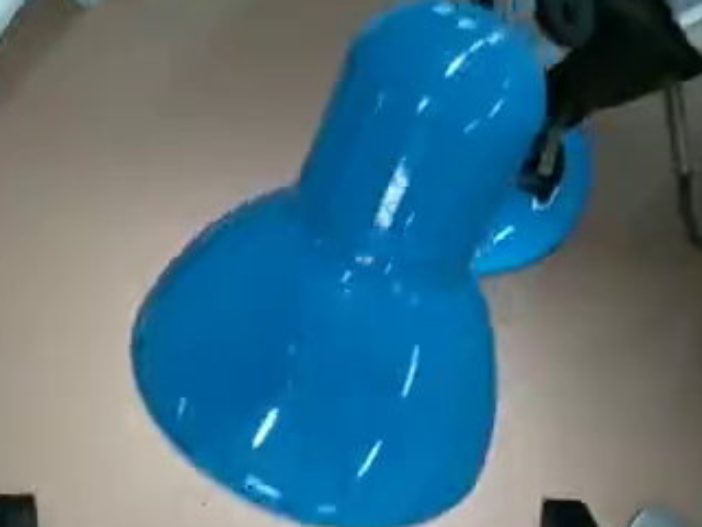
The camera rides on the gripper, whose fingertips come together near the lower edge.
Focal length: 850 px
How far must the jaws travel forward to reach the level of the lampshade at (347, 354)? 7.3 cm
